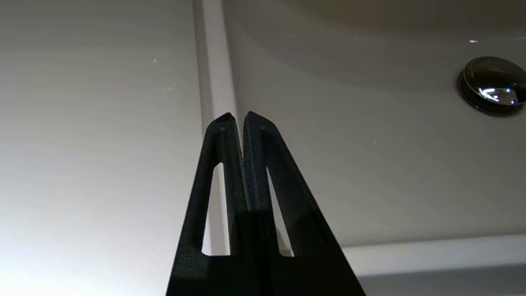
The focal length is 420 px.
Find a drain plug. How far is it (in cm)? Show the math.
Pixel: (495, 86)
Edges: (466, 65), (522, 105)
Size in pixels = √((522 - 466)² + (105 - 65)²) = 69 px
Real size ≈ 6.5 cm
Distance from the camera = focal length · real size / size in pixels = 420 · 6.5 / 69 = 39.6 cm
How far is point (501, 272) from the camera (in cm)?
23.6
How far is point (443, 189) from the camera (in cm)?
36.3
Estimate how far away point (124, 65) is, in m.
0.38
